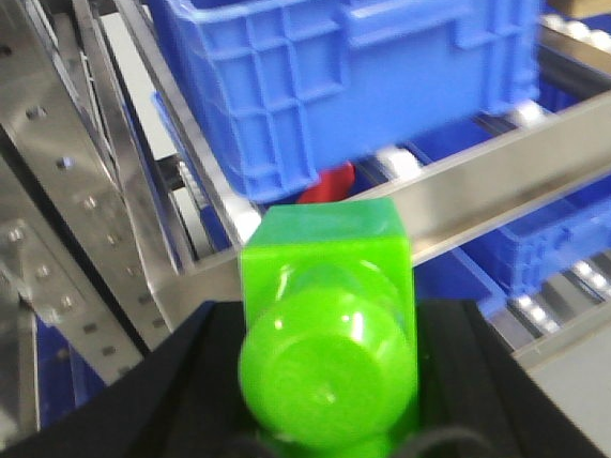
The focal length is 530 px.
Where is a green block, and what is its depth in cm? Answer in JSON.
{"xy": [329, 373], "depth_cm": 8.3}
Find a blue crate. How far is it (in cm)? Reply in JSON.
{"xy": [312, 59], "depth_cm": 41.1}
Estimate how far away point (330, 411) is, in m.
0.08
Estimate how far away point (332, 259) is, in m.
0.10
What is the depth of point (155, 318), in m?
0.57
